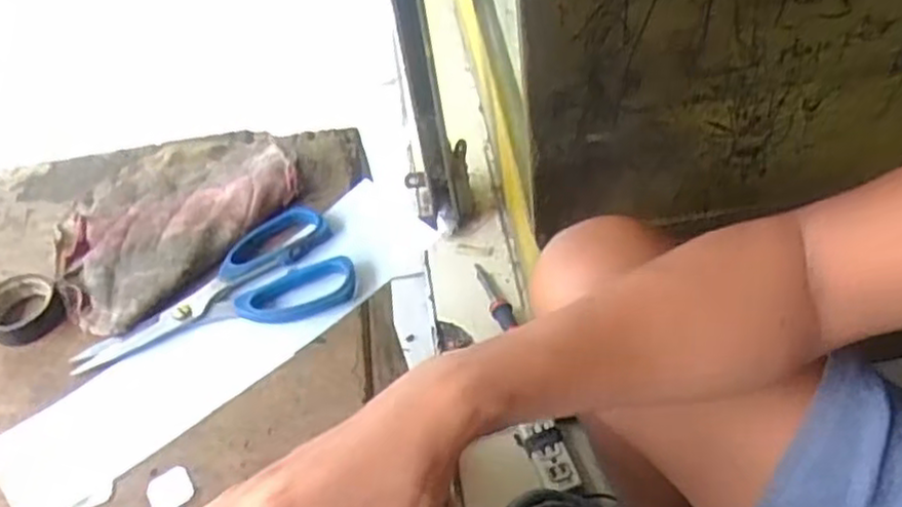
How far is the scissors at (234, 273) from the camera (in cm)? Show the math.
Edge pixels: (71, 372), (322, 215)
Real size across the view ≈ 19.4 cm
Apparent size = √((322 − 71)² + (372 − 215)²) = 296 px
Focal length ≈ 750 px
Distance from the camera = focal length × real size / apparent size = 750 × 19.4 / 296 = 49.2 cm
